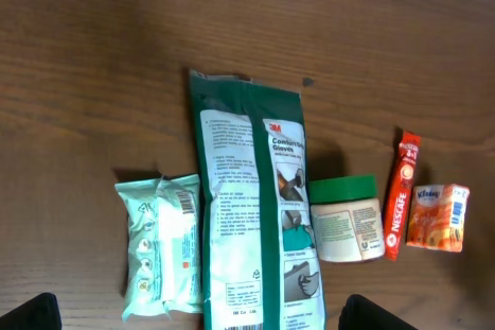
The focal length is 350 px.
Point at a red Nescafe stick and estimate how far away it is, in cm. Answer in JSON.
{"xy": [408, 148], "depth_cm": 41.0}
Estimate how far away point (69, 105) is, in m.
0.32
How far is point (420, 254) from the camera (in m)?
0.42
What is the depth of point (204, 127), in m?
0.31
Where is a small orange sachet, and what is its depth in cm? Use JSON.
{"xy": [439, 202], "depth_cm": 38.7}
